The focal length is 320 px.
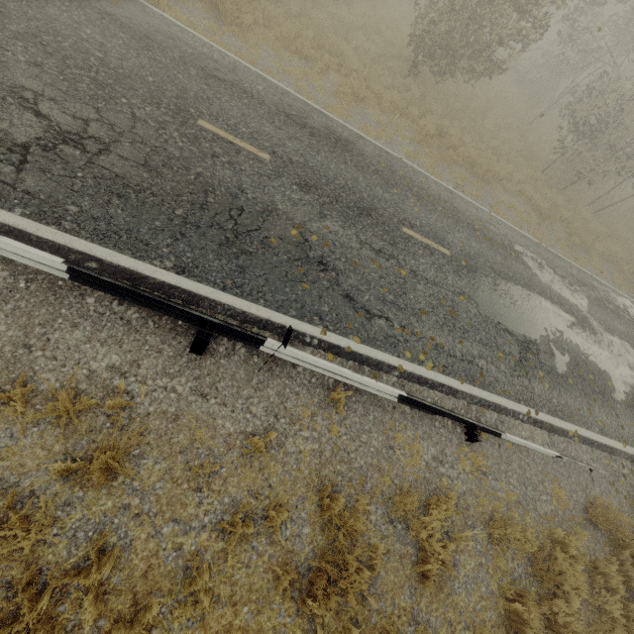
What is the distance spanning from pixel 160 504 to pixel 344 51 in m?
15.0

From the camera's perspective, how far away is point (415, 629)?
4012 mm

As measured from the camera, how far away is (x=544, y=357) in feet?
26.0

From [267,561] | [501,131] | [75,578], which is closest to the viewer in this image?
[75,578]

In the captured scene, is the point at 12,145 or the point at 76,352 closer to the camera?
the point at 76,352

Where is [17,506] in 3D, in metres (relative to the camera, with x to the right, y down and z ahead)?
(-2.81, 1.78, 2.97)

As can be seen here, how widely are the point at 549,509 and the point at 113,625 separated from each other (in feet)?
22.7

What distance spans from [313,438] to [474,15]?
17251 millimetres

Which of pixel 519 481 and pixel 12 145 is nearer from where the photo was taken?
pixel 12 145

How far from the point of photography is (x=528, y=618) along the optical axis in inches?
172

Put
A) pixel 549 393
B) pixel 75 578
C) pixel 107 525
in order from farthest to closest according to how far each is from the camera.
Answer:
pixel 549 393 > pixel 107 525 > pixel 75 578

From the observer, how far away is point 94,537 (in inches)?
122

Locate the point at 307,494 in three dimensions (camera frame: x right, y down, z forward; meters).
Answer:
(-0.12, 2.33, 4.15)

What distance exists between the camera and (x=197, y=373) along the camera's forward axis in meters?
4.26

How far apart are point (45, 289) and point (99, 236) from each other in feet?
3.19

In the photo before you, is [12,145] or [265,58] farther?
[265,58]

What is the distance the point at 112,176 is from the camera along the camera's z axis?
4.85 meters

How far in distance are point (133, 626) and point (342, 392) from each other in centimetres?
329

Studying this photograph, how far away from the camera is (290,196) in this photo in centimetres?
645

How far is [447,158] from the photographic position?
1180 centimetres

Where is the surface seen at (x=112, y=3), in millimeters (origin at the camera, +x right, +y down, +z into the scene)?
(-4484, -6873, 6949)

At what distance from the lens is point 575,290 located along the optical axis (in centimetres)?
1082

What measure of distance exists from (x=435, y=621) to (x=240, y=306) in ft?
16.4
